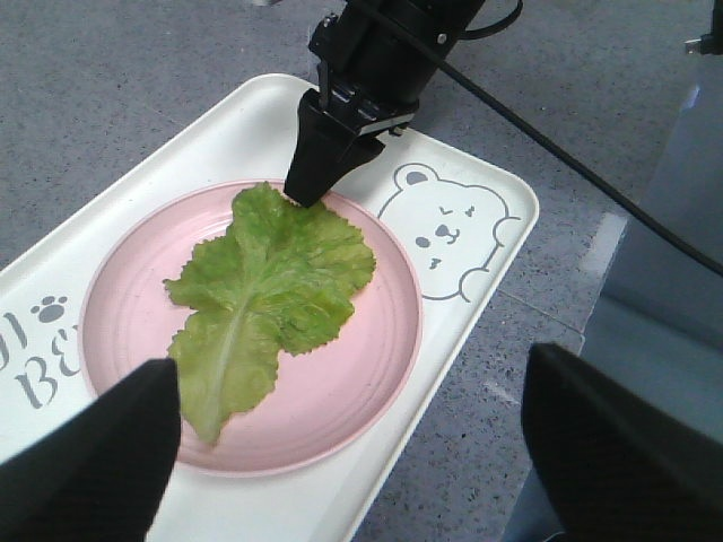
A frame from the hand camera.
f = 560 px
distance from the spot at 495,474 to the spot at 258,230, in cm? 20 centimetres.
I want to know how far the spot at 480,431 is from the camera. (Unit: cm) 32 centimetres.
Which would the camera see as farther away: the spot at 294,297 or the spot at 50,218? The spot at 50,218.
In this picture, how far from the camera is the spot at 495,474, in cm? 31 centimetres.
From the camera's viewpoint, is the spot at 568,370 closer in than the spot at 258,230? Yep.
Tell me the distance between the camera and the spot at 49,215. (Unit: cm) 40 centimetres.
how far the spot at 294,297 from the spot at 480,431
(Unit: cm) 13 centimetres.
